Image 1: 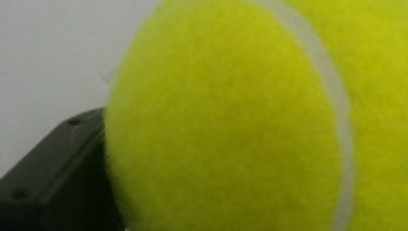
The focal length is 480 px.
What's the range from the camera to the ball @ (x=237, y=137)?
About 2.5 inches.
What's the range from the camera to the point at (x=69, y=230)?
About 2.8 inches.
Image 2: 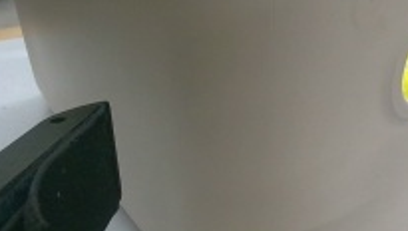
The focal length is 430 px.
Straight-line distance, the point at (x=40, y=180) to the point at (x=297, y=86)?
About 2.0 inches.
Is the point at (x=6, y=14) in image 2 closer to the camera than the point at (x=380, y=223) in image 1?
No.
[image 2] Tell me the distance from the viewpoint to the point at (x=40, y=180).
About 2.9 inches.
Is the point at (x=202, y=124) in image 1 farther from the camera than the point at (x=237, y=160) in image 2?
No.
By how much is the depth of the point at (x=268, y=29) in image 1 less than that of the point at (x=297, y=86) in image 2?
1.1 inches.
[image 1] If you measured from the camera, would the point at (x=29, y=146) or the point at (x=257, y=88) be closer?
The point at (x=257, y=88).
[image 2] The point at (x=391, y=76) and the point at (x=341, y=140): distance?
About 0.8 inches.
